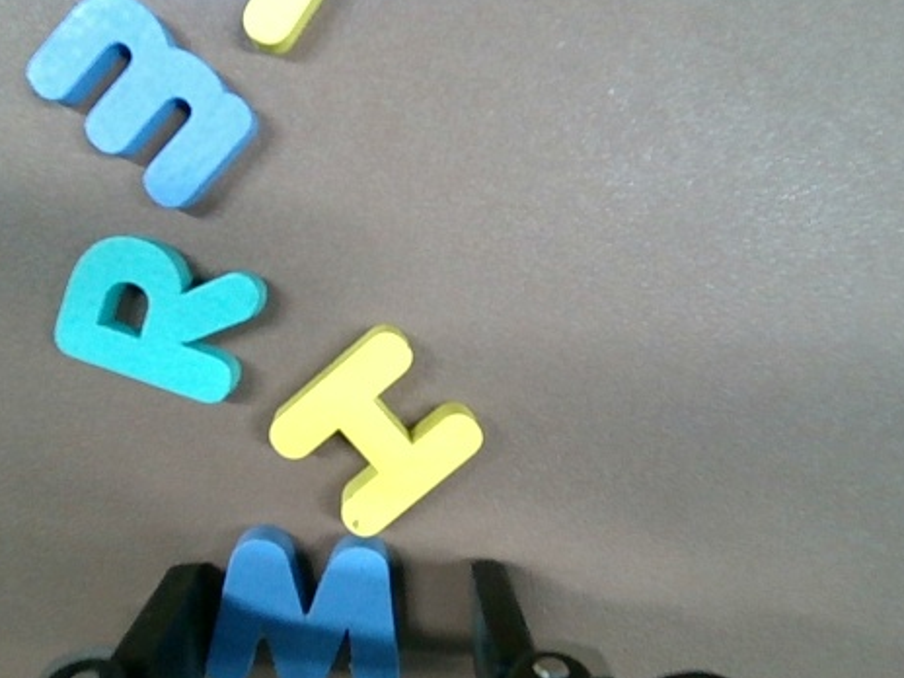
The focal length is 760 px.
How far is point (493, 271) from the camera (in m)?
0.144
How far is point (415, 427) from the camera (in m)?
0.146
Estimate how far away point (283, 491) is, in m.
0.150
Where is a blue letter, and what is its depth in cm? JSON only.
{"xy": [263, 595], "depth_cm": 14.5}
